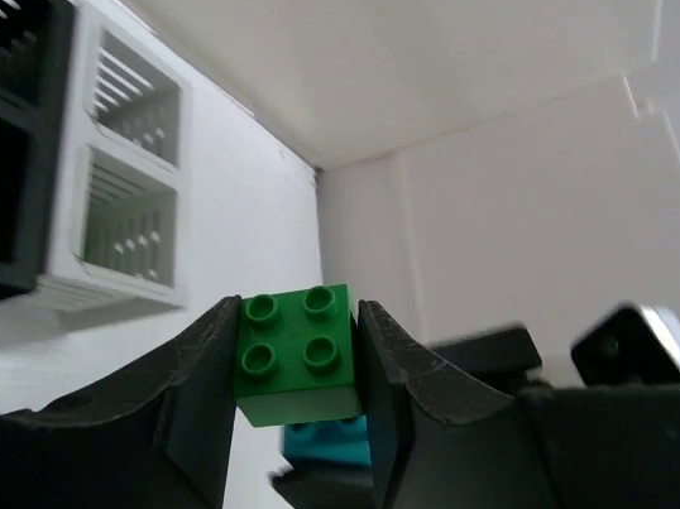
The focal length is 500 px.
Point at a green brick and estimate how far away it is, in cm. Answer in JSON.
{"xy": [293, 378], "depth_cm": 12.1}
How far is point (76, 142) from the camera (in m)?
0.29
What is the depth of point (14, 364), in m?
0.36
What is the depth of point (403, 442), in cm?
6.8
